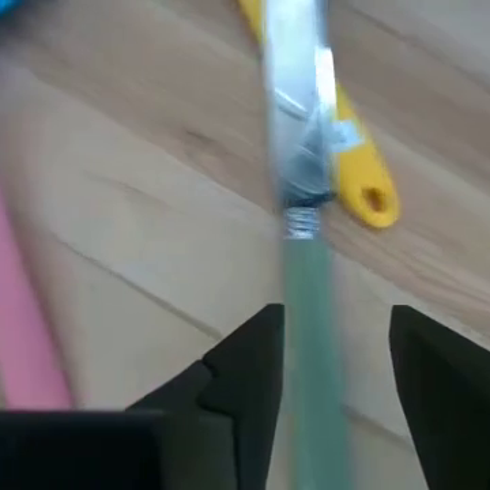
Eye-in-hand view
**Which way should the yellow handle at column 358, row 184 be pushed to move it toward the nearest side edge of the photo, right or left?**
right

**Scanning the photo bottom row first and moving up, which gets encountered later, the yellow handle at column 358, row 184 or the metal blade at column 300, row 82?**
the metal blade

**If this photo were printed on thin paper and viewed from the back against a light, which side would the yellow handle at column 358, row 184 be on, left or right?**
left

